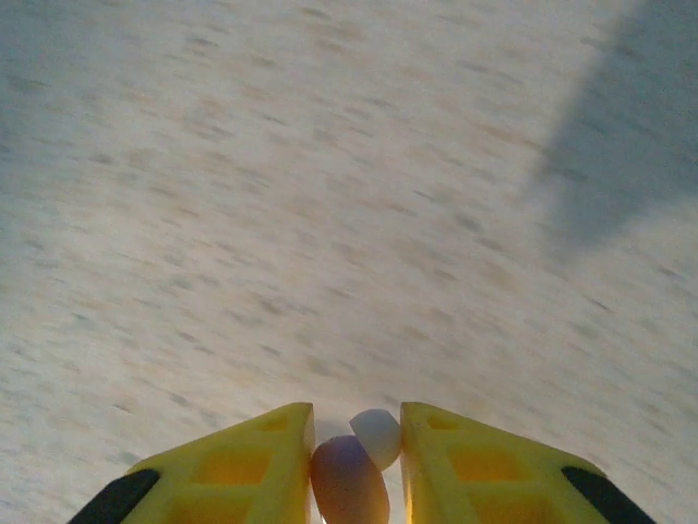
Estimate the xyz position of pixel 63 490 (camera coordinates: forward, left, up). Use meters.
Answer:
(0.136, 0.093, -0.072)

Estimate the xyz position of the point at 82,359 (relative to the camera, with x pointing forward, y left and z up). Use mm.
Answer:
(134, 85, -30)

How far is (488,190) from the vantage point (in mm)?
110

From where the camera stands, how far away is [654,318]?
0.103 m

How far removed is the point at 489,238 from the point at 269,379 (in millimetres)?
72

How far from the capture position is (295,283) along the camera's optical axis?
120mm

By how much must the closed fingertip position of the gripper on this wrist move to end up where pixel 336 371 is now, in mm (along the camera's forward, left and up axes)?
(25, 5, 5)

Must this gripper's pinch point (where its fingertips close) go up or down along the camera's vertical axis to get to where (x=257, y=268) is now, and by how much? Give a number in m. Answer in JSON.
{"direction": "up", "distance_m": 0.034}

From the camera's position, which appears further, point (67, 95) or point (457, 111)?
point (67, 95)

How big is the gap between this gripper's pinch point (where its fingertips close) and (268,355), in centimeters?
3.9

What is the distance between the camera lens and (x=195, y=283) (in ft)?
0.413

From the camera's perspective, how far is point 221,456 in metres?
0.071

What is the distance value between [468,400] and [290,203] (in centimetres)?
7.1

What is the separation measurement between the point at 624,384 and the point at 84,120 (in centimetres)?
17.0

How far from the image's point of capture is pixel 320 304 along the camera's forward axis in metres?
0.119

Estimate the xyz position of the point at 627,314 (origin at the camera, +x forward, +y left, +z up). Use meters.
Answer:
(0.104, -0.068, -0.012)

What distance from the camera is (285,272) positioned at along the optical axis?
120 millimetres

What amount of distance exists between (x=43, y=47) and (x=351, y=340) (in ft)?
0.438

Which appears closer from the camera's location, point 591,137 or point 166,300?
point 591,137

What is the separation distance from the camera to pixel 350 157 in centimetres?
11.6

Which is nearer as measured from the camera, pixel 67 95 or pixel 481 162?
pixel 481 162

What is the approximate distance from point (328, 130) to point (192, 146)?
4.1cm

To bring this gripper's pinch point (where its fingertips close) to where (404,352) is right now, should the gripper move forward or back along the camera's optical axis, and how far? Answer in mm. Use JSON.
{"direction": "forward", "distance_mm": 22}

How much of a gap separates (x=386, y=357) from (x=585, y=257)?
5.6 centimetres

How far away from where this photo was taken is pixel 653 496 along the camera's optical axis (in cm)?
10.4
